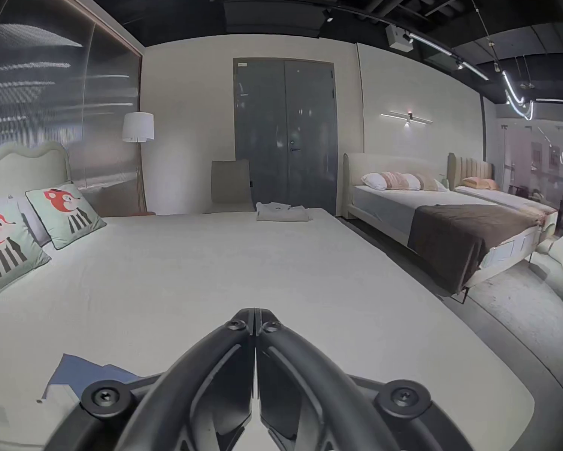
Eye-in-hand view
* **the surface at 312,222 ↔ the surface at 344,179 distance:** 2.14 meters.
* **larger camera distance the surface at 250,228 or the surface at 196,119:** The surface at 196,119.
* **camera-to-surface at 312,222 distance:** 1.13 meters.
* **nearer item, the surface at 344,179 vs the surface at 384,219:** The surface at 384,219.
